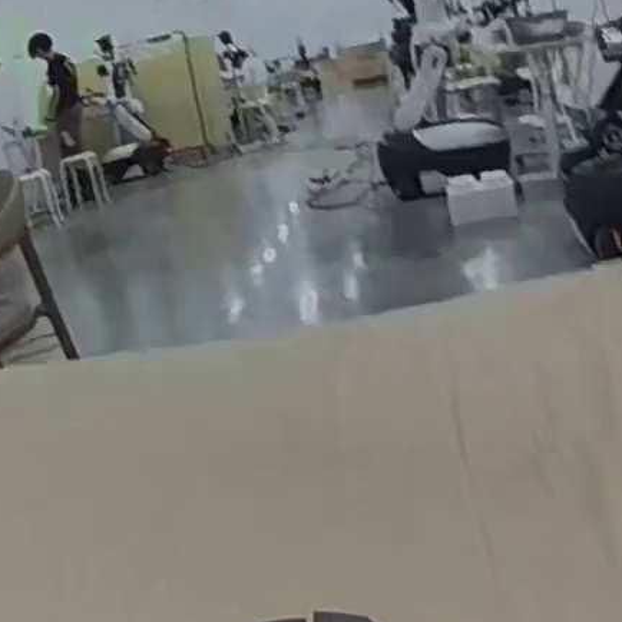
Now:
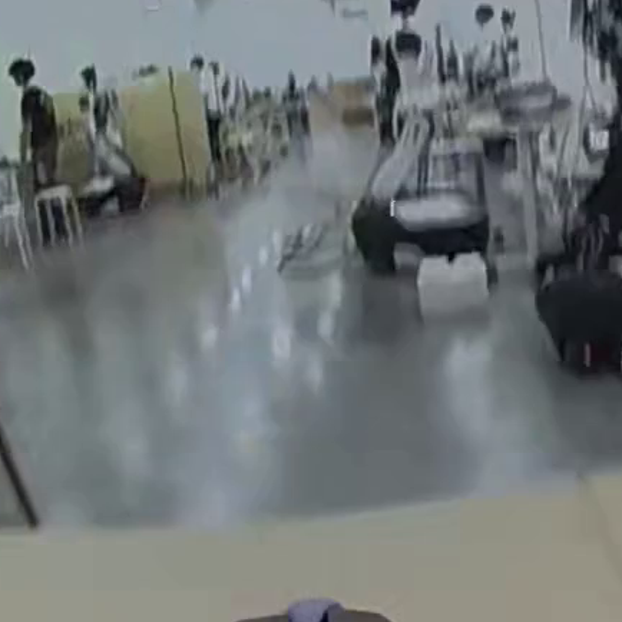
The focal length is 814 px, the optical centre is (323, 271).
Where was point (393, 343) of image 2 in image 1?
[426, 253]
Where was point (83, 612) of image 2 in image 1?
[175, 395]
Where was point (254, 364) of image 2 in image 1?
[293, 284]
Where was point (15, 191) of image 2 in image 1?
[40, 158]
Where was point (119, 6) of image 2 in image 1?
out of view
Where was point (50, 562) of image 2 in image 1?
[136, 371]
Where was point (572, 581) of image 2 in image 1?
out of view
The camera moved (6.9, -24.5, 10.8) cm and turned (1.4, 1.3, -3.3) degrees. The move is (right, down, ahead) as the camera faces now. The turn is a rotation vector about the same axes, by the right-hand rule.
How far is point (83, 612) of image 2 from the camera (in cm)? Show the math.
Match in image 1: (175, 395)
Lens distortion: too large to triangulate
Depth by eye ≈ 91.7 cm
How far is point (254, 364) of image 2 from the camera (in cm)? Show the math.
Match in image 1: (293, 284)
Lens distortion: small
Without the rotation = (293, 284) rotated by (-1.4, -1.3, 3.3) degrees = (273, 302)
Disparity in y = 302 - 364 = -62 px
Pixels from centre = 302 - 271 = 31 px
Depth = (focal length * move down - pixels from centre * move ahead) / disparity = (814 * (-24.5) - 31 * 10.8) / (-62) = (-19943 - 334.8) / (-62) = -20277.8 / (-62) = 327.1 cm
